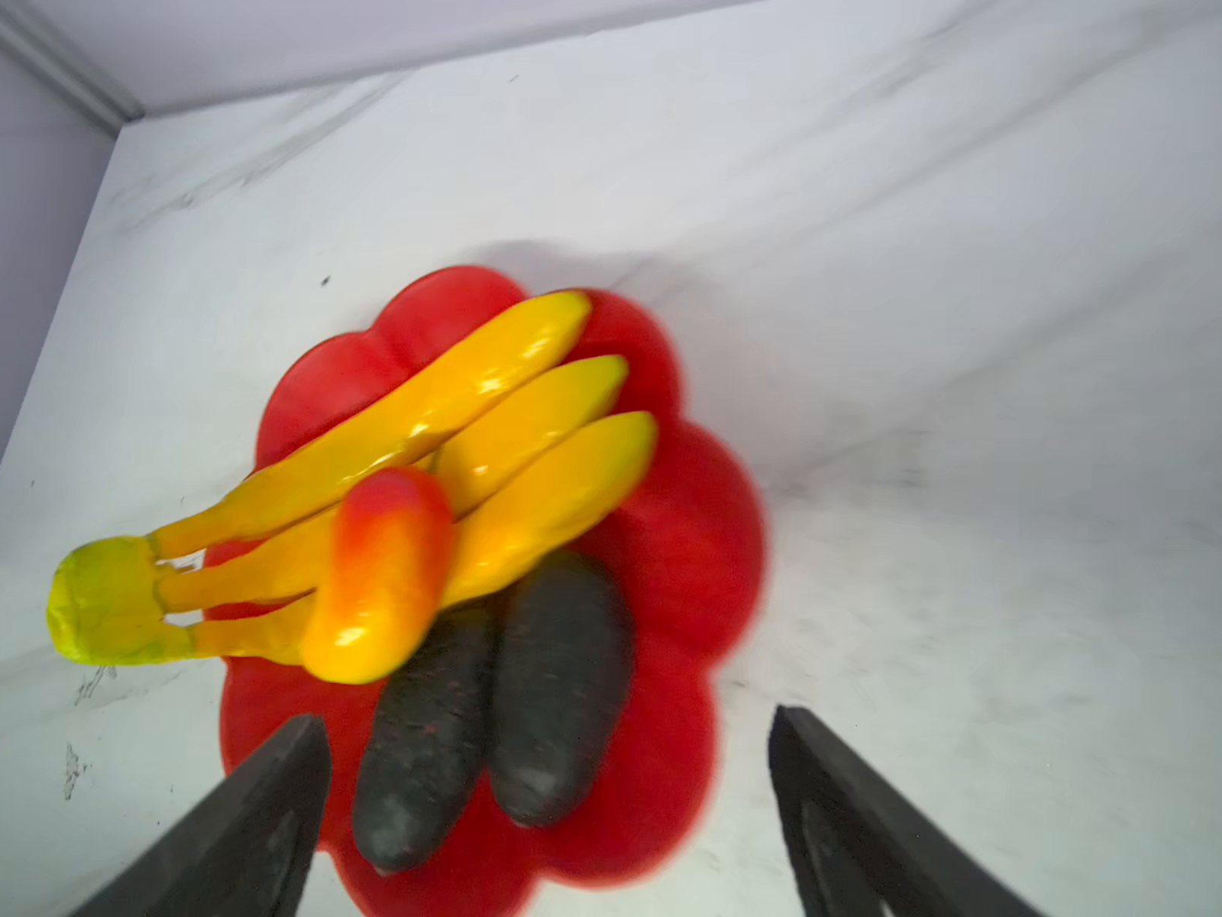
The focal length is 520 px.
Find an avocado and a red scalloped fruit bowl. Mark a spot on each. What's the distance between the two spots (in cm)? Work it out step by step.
Avocado: at (562, 670), depth ≈ 19.0 cm
Red scalloped fruit bowl: at (679, 545), depth ≈ 20.8 cm
Difference in the image plane ≈ 6.2 cm
Depth difference = 20.8 - 19.0 = 1.8 cm
Total distance = √(difference in the image plane² + depth difference²) = √(6.2² + 1.8²) = 6.5 cm
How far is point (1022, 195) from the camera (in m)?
0.235
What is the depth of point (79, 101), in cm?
47.4
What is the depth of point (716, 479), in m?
0.199
